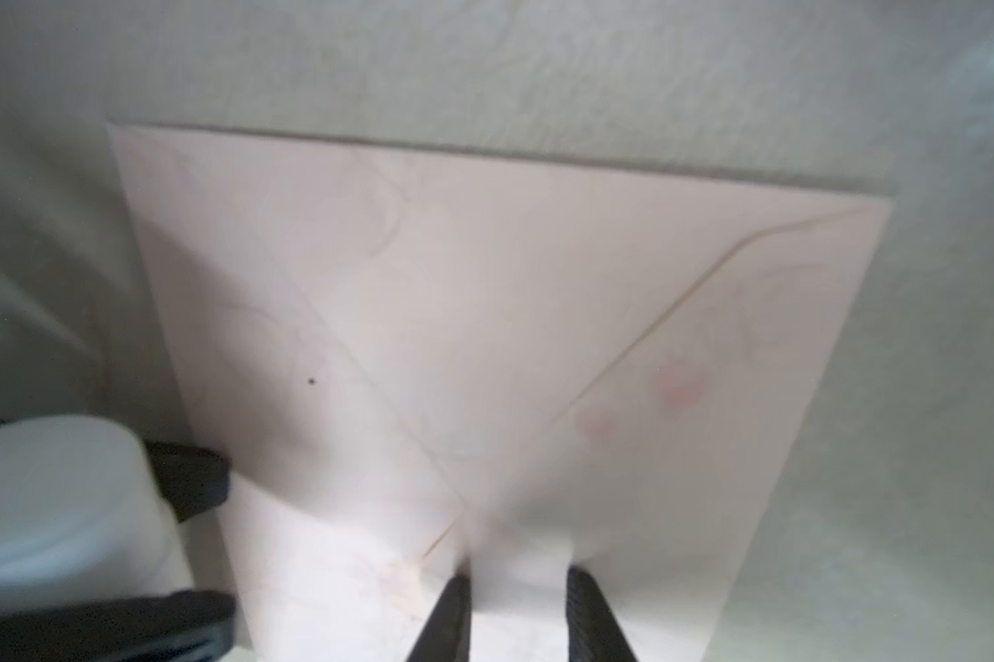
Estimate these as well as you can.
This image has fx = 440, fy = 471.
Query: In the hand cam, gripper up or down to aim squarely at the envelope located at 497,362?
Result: Up
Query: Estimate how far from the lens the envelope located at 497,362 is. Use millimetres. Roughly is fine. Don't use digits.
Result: Sixty-nine millimetres
